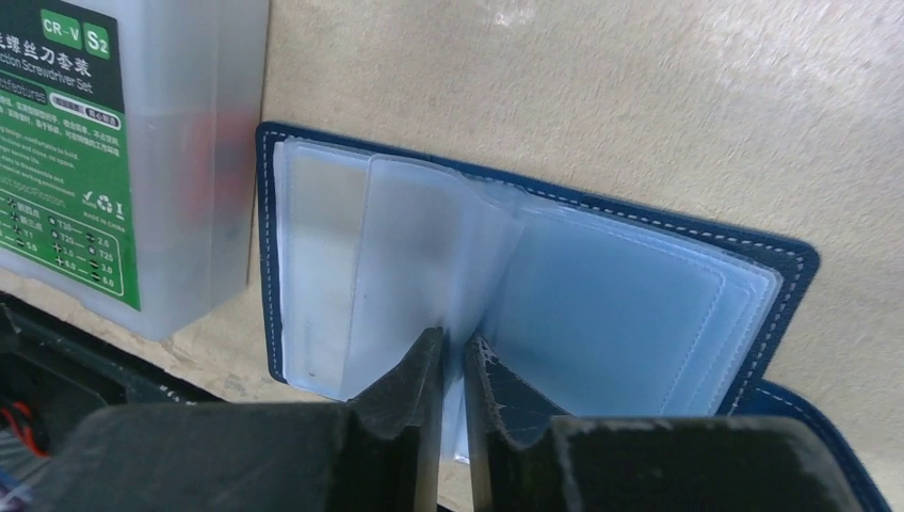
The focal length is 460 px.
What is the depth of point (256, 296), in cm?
17.9
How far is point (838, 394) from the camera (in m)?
0.124
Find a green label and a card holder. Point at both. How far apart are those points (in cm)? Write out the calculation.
Green label: pixel (67, 229), depth ≈ 13.4 cm
Card holder: pixel (629, 301), depth ≈ 12.8 cm
Difference in the image plane ≈ 16.3 cm
Depth difference = 13.4 - 12.8 = 0.6 cm
Total distance = √(difference in the image plane² + depth difference²) = √(16.3² + 0.6²) = 16.3 cm
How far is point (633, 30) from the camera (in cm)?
10.8
